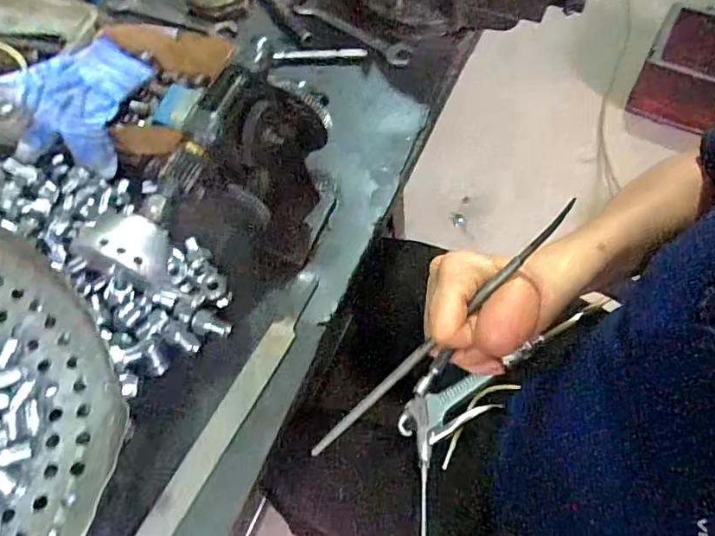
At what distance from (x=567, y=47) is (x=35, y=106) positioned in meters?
1.511

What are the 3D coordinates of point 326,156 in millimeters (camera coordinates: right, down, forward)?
(-31, -116, 542)

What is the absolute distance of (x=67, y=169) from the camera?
0.543m

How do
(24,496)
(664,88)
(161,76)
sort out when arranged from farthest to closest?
(664,88)
(161,76)
(24,496)

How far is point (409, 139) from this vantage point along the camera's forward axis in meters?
0.567

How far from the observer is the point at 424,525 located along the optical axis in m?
0.504

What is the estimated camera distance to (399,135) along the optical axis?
22.47 inches

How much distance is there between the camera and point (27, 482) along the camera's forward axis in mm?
377

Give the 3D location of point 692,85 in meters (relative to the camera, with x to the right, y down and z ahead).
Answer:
(0.823, -0.450, 1.209)

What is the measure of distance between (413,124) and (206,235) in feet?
0.841

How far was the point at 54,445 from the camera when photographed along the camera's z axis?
389 millimetres

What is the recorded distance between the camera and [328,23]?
0.638 m

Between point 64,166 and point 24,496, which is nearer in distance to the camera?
point 24,496

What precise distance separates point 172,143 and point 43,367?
0.243m

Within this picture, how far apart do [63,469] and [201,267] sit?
7.15 inches

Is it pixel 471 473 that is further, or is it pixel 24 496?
pixel 471 473

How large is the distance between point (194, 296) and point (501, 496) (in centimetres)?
34.4

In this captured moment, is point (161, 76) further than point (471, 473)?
Yes

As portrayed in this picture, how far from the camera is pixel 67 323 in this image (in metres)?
0.426

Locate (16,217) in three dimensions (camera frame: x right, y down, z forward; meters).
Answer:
(-0.302, -0.045, 0.485)

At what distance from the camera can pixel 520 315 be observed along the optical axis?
28.1 cm

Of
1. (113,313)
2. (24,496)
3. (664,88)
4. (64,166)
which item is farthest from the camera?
(664,88)

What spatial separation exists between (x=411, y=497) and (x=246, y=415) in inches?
8.00
